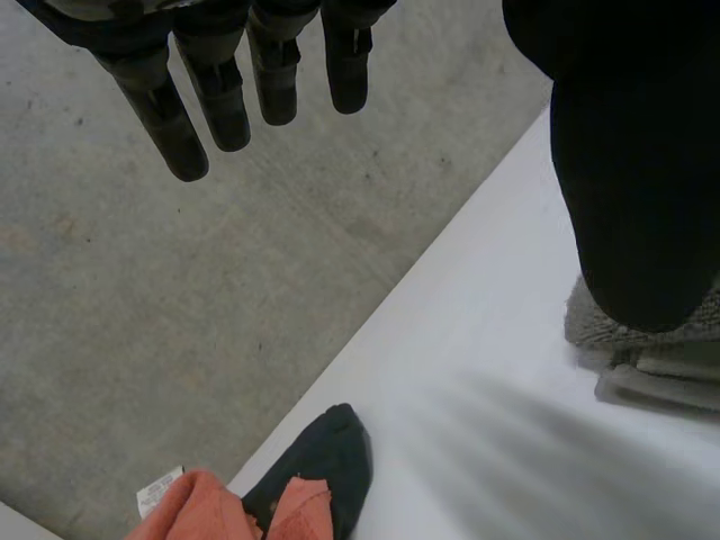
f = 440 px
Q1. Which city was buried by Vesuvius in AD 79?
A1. Pompeii was buried when Mount Vesuvius erupted in AD 79.

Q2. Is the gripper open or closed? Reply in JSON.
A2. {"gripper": "open"}

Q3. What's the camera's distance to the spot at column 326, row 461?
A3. 371 millimeters.

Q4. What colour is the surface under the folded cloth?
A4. The surface under the folded cloth is white.

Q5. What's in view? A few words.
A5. Black robot fingers, orange cloth, folded grey cloth, white surface, floor

